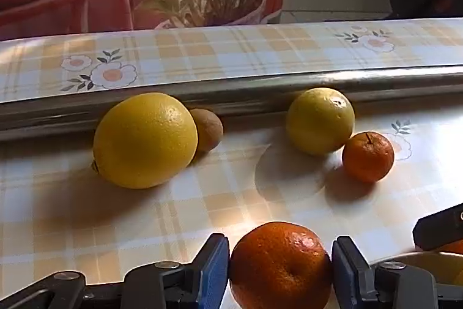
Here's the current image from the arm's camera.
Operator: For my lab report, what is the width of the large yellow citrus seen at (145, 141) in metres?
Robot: The large yellow citrus seen at (145, 141) has a width of 0.062 m.
